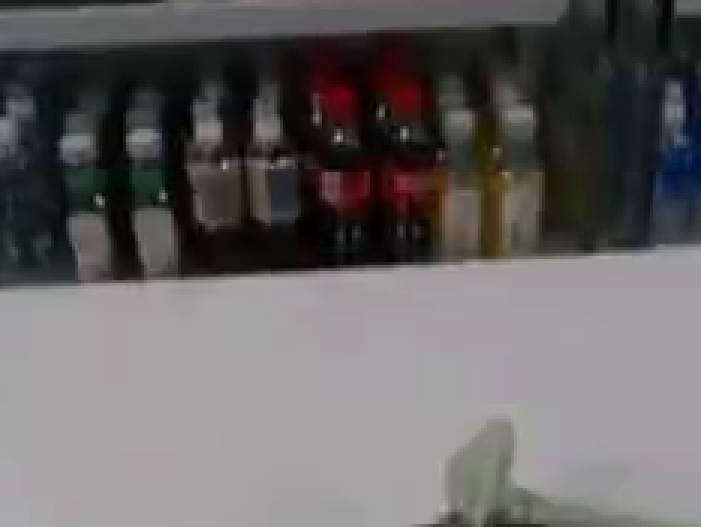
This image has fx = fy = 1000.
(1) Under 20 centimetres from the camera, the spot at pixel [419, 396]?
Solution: Nope
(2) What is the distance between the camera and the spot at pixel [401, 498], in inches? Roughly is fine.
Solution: 12 inches or so.
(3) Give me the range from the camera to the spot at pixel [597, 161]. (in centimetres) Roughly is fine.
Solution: It's roughly 110 centimetres from the lens.
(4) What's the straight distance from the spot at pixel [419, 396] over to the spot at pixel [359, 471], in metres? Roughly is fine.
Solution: Around 0.04 metres.
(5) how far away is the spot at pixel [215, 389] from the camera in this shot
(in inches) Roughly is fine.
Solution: Approximately 14 inches.
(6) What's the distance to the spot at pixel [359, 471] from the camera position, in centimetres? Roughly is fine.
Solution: 32 centimetres, roughly.
